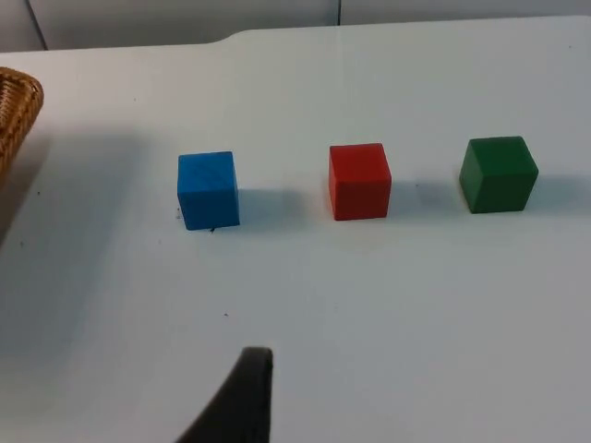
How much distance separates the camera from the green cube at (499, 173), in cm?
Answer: 47.3 cm
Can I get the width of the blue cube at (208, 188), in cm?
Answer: 4.9 cm
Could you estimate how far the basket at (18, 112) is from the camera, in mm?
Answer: 506 mm
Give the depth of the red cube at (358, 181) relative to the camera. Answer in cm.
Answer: 47.2 cm
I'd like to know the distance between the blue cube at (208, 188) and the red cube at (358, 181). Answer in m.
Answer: 0.127 m
